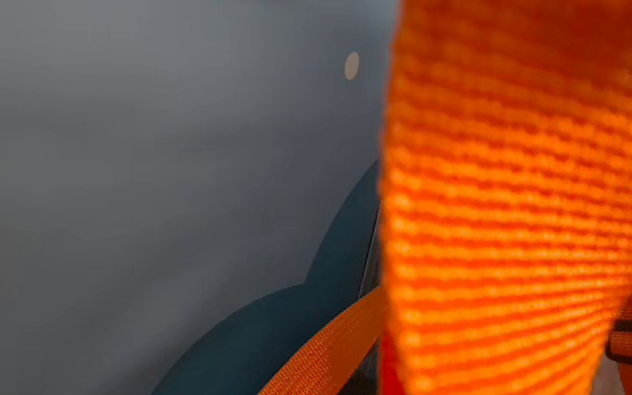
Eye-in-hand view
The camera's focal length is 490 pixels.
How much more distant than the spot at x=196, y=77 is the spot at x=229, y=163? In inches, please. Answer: Looks like 2.1 inches.
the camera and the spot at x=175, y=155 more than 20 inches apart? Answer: Nope.
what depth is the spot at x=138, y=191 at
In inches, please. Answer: Roughly 12.4 inches.
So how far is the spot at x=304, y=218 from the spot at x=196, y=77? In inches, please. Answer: Straight line: 8.1 inches.
